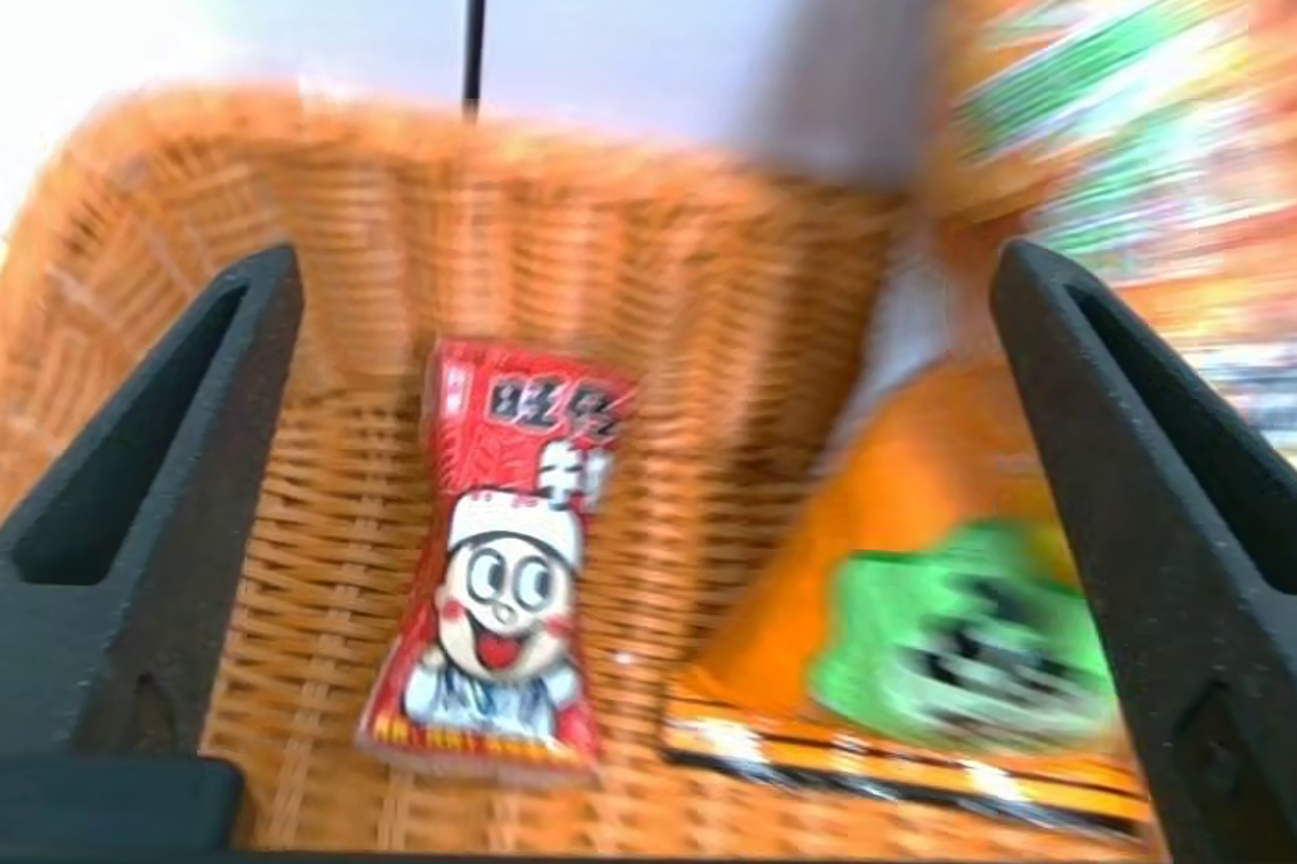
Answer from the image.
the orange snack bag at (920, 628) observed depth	18.8 cm.
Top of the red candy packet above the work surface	5.7 cm.
